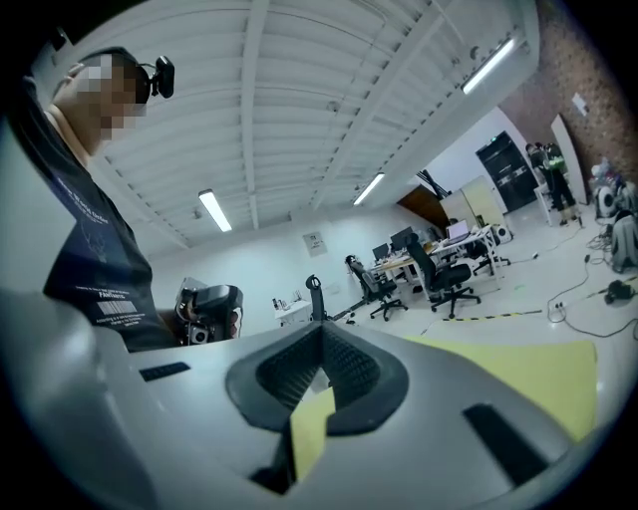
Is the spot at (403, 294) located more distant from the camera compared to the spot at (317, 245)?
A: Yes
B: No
B
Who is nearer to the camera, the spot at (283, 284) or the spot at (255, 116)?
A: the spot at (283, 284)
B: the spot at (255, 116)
B
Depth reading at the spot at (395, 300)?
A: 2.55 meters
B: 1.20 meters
A
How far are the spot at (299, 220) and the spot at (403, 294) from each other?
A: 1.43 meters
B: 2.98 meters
B
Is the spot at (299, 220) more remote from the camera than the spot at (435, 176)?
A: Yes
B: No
B
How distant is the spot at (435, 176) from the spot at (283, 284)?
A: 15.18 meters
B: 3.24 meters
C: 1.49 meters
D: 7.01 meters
D
